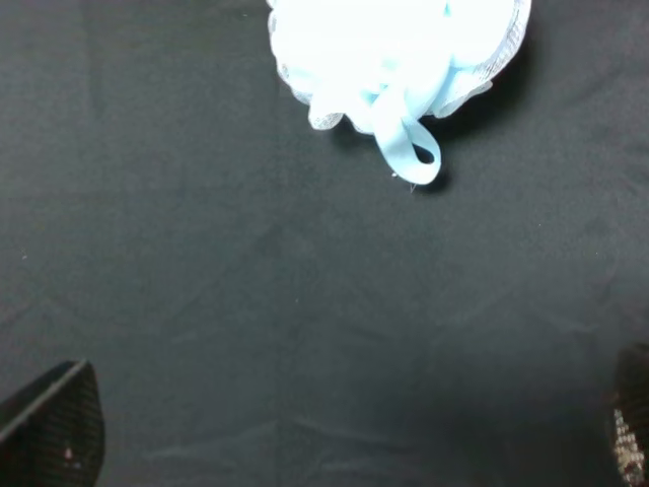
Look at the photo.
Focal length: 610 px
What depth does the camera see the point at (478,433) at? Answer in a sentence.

Relative to the camera, the point at (478,433) sits at a depth of 38.2 cm.

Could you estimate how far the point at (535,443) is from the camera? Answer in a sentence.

The scene depth at the point at (535,443) is 38.3 cm.

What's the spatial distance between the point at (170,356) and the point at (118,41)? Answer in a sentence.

The point at (170,356) and the point at (118,41) sit about 19.4 cm from each other.

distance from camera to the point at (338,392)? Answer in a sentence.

The camera sees the point at (338,392) at a depth of 38.1 cm.

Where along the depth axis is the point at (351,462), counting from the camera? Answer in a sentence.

From the viewpoint of this photo, the point at (351,462) is 38.2 cm away.

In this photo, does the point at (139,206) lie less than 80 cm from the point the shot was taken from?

yes

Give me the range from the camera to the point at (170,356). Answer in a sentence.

The distance from the camera to the point at (170,356) is 37.9 cm.

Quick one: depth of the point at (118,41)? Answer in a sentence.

The range from the camera to the point at (118,41) is 37.5 cm.

